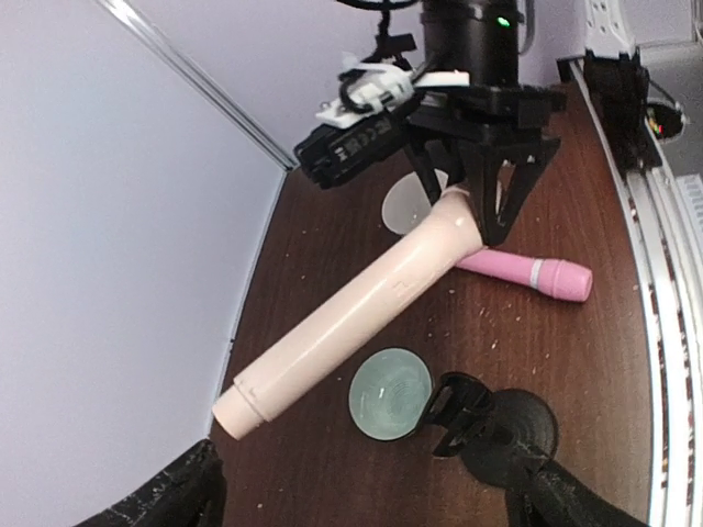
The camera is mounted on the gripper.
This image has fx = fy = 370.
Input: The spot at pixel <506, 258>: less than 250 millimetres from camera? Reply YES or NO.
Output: NO
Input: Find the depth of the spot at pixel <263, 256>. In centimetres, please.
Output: That's 79 centimetres.
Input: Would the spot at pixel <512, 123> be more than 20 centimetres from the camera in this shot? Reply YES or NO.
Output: NO
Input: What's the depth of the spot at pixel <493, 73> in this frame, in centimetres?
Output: 17 centimetres or so.
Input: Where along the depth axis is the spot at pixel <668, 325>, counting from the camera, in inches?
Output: The spot at pixel <668, 325> sits about 12 inches away.
